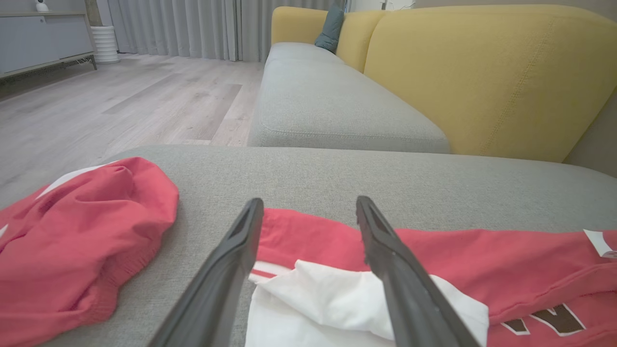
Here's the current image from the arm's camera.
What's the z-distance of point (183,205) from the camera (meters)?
The camera is 0.268 meters from point (183,205).
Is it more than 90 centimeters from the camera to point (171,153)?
no
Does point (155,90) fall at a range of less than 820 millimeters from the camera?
no
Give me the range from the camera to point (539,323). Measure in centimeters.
That's 18.3 centimeters.
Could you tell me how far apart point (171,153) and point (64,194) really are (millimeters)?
It comes to 189 millimeters.
